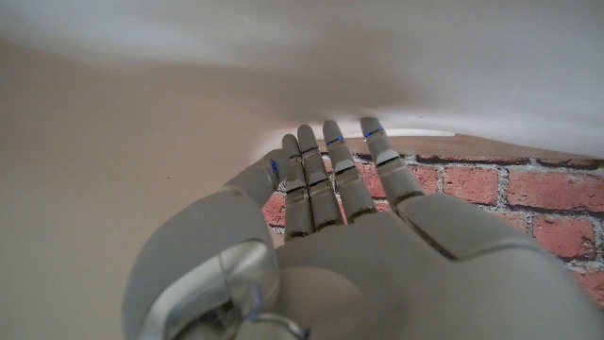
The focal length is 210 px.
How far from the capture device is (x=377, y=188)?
0.391 m

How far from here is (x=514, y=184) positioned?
0.354 metres

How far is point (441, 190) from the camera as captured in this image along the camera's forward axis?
37.1 centimetres

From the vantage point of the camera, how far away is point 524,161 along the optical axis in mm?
354

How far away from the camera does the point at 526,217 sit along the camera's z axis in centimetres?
34.8

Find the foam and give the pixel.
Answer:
(142,133)

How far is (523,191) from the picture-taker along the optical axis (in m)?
0.352

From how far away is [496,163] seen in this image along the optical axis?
36.1cm
